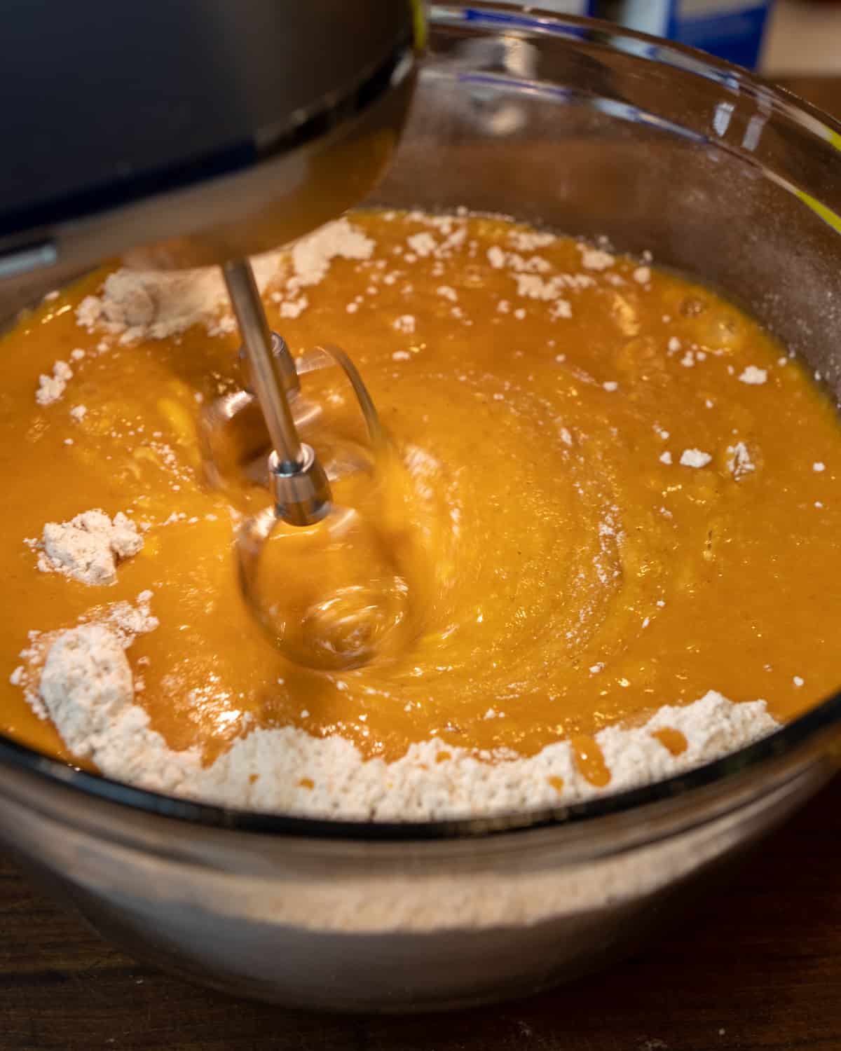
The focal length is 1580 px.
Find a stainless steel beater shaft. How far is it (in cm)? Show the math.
Position in the image: (275, 405)
Endpoints: (235, 262), (310, 525)
Size in the image = √((310 − 235)² + (525 − 262)²) = 273 px
Real size ≈ 7.5 cm
Depth = focal length × real size ÷ size in the image = 1580 × 7.5 ÷ 273 = 43.4 cm
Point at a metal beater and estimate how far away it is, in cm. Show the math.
Position in the image: (331, 541)
Endpoints: (246, 260), (344, 668)
Size in the image = √((344 − 246)² + (668 − 260)²) = 420 px
Real size ≈ 13.0 cm
Depth = focal length × real size ÷ size in the image = 1580 × 13.0 ÷ 420 = 48.9 cm
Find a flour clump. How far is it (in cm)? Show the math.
Position in the image: (88, 546)
Endpoints: (39, 556), (142, 537)
Size in the image = √((142 − 39)² + (556 − 537)²) = 105 px
Real size ≈ 3.2 cm
Depth = focal length × real size ÷ size in the image = 1580 × 3.2 ÷ 105 = 48.2 cm
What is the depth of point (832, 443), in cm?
52.7
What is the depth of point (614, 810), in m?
0.349
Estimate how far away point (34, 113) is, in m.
0.318
